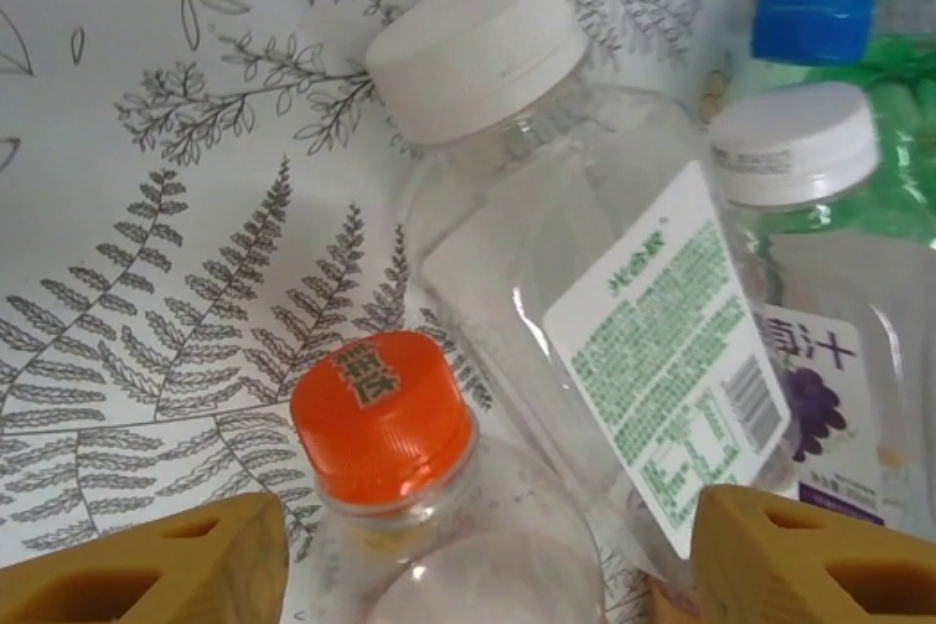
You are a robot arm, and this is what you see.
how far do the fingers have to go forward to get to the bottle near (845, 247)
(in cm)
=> 10.1 centimetres
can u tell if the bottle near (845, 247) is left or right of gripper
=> right
